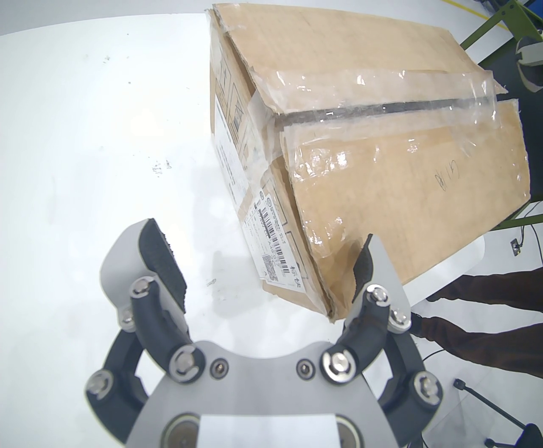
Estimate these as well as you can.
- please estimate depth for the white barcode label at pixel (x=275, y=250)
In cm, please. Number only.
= 17.3
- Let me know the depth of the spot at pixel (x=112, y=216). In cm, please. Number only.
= 24.3
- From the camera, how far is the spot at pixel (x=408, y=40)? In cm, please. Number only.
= 18.9
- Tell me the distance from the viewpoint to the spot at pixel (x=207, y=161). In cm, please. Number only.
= 28.9
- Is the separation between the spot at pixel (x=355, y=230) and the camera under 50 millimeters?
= No.
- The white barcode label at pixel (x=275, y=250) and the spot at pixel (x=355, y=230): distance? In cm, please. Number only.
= 6.7
